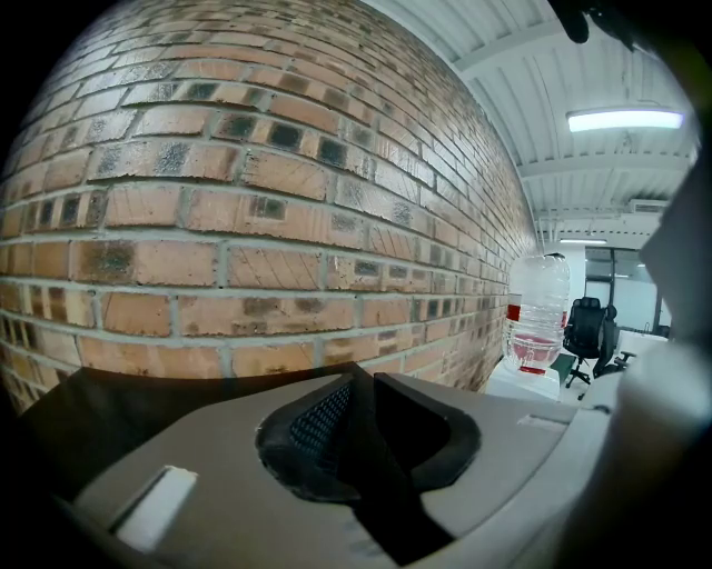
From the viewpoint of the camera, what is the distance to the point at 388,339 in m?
0.303

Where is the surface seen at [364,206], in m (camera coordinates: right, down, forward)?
(0.005, -0.126, 0.250)

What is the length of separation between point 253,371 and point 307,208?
0.226 m

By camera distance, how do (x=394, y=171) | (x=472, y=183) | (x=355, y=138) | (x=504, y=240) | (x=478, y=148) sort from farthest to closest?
(x=504, y=240)
(x=478, y=148)
(x=472, y=183)
(x=394, y=171)
(x=355, y=138)

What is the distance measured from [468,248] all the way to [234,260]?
565mm

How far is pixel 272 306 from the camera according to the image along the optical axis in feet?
0.630

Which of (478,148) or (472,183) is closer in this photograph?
(472,183)

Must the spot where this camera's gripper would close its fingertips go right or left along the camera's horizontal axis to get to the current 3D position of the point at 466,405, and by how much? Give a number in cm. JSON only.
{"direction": "right", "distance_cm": 4.0}

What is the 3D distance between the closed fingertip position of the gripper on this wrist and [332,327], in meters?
0.139

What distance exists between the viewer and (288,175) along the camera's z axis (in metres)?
0.185

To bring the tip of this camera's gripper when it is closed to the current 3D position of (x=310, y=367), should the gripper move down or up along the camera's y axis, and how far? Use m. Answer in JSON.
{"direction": "down", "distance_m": 0.066}

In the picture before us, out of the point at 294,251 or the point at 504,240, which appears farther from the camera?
the point at 504,240

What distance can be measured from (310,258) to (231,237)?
0.326 ft

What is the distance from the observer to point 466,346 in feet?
1.710

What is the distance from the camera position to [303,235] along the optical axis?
0.205 m

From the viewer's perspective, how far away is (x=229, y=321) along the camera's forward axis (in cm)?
16.6

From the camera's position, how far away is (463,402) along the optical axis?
0.062 metres

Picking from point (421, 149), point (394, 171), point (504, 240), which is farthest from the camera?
point (504, 240)

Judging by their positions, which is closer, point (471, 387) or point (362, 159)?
point (362, 159)

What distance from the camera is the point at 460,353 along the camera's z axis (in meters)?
0.497

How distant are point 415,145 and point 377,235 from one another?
0.847ft

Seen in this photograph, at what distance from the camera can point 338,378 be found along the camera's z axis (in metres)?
0.101

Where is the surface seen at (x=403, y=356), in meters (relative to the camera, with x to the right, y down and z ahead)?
(0.088, 0.148, 0.332)

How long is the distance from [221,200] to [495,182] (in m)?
1.074

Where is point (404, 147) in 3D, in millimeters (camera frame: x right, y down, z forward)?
(90, -292, 288)

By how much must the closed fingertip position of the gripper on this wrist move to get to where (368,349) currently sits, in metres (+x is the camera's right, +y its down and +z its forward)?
(0.005, 0.057, 0.169)

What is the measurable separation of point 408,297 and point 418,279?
45 millimetres
